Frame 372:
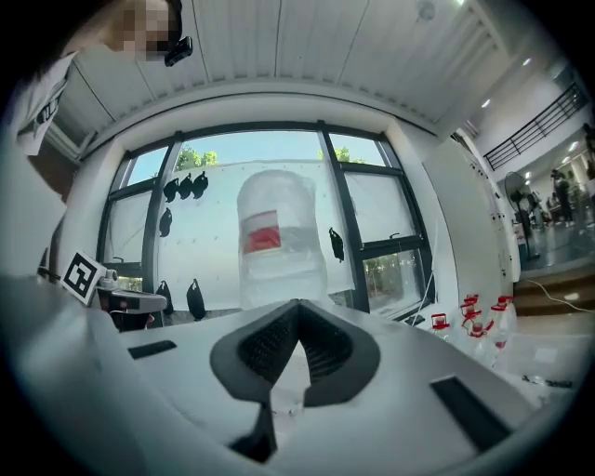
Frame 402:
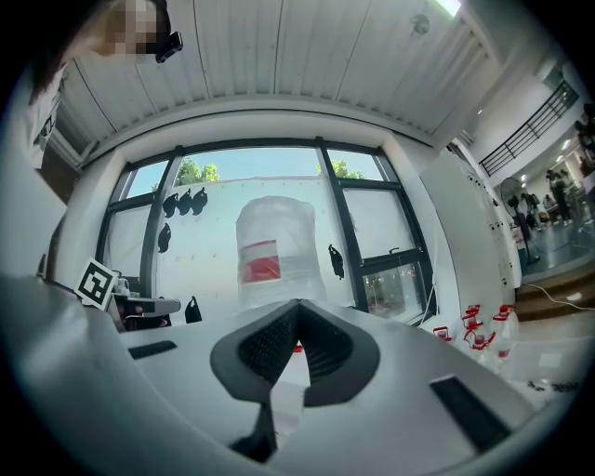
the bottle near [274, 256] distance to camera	13.6 inches.
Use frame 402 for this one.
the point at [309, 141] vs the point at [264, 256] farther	The point at [309, 141].
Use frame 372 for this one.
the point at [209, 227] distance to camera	40.6 inches.
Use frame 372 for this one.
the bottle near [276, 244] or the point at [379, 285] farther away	The point at [379, 285].
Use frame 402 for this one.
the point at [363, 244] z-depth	45.4 inches.
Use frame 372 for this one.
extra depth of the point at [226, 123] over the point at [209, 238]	10.7 inches.
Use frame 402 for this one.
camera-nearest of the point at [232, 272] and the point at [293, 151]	The point at [232, 272].
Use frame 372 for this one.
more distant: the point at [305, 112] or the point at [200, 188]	The point at [305, 112].
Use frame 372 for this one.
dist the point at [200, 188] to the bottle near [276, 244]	48.2 inches.
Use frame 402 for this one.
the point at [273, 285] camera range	12.6 inches.
